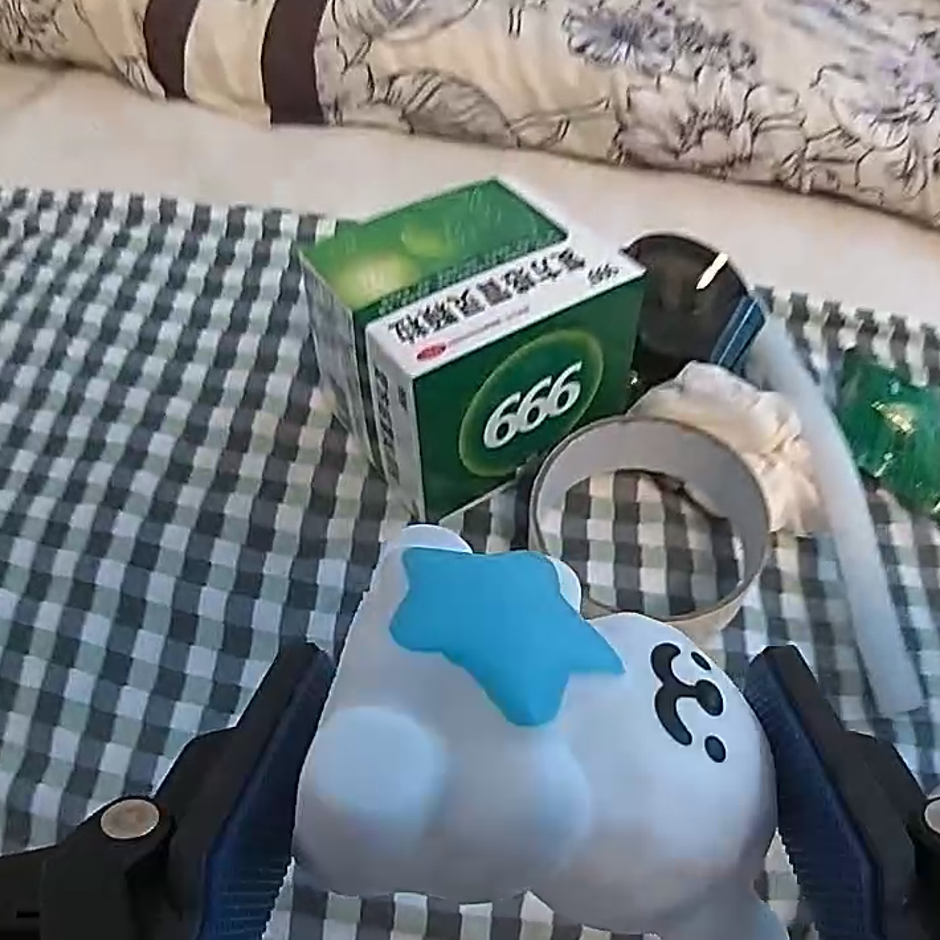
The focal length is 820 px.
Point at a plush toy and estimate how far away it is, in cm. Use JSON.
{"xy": [506, 743], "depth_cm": 7.7}
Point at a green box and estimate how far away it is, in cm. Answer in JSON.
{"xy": [470, 325], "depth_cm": 24.1}
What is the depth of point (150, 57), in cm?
43.7
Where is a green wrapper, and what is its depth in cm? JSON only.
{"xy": [896, 425], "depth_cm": 32.2}
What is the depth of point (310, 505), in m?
0.283
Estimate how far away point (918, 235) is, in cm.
48.2
